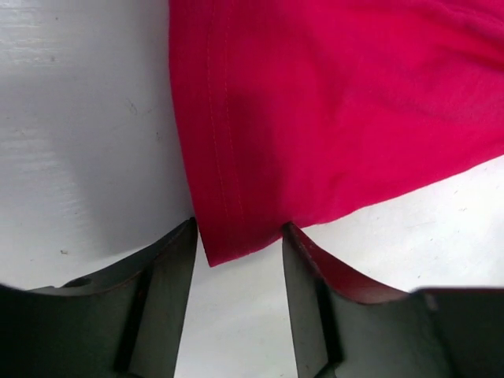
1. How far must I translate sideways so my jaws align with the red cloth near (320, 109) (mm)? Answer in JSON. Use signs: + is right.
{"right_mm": 37}
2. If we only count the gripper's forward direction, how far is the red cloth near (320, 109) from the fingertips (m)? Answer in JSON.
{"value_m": 0.035}
